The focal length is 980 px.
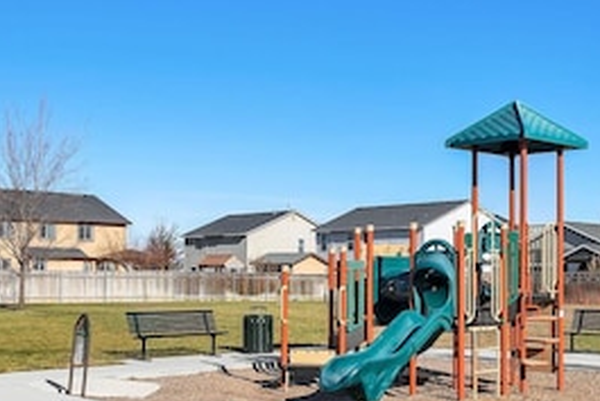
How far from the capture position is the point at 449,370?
1591cm

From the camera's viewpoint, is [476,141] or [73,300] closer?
[476,141]

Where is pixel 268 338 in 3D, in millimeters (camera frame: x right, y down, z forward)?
(-595, 2709, 19175)

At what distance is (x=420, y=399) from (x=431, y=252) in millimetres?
2033

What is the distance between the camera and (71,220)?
233 feet

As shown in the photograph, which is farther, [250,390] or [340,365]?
[250,390]

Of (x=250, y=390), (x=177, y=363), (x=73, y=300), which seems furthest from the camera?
(x=73, y=300)

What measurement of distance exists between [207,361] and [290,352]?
366 cm

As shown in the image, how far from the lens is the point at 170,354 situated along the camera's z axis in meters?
19.8

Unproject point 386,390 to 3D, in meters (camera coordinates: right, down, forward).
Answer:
(1.11, 2.46, 12.47)

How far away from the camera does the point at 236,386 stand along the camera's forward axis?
14080 mm

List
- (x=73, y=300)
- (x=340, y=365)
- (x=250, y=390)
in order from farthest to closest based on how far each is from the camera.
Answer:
(x=73, y=300), (x=250, y=390), (x=340, y=365)

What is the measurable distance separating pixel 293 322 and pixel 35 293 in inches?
945

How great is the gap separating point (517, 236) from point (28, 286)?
42.0 metres

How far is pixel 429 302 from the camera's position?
43.8ft

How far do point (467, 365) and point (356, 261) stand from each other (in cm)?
377

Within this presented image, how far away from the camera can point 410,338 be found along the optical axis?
1236 cm

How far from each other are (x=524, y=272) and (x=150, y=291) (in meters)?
43.4

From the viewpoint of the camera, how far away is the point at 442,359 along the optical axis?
58.4 ft

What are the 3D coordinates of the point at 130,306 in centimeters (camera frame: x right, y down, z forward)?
(-794, 509, 4735)

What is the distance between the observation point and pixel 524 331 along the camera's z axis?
42.5 ft

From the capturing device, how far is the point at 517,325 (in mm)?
13020
